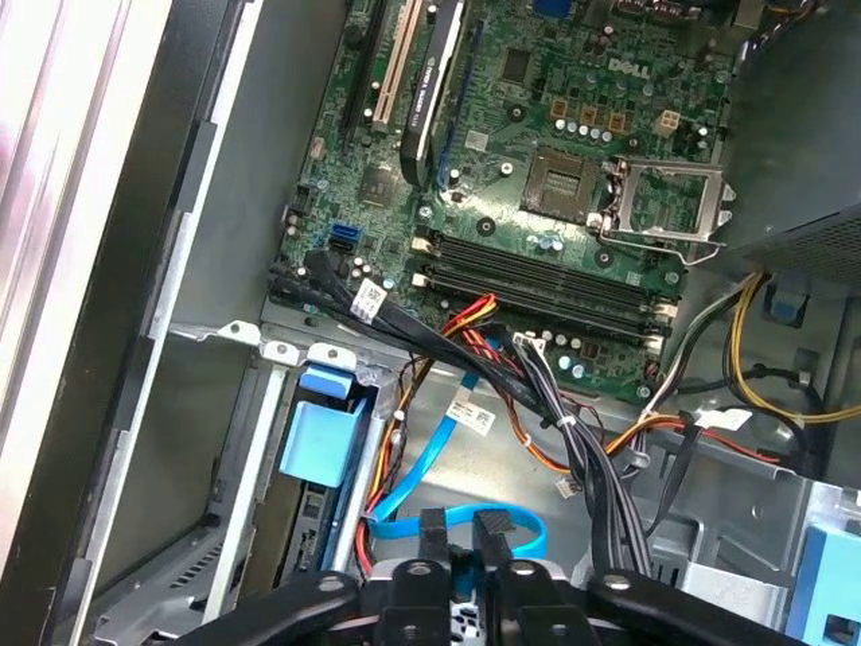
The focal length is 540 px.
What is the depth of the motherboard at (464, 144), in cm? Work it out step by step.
Real size ≈ 25.4 cm
Edges: (323, 100), (719, 226)
Apparent size = √((719 − 323)² + (226 − 100)²) = 416 px
Distance = focal length × real size / apparent size = 540 × 25.4 / 416 = 33.0 cm
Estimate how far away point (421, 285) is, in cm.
31.3
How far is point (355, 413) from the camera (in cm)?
19.2
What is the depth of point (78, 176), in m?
0.361
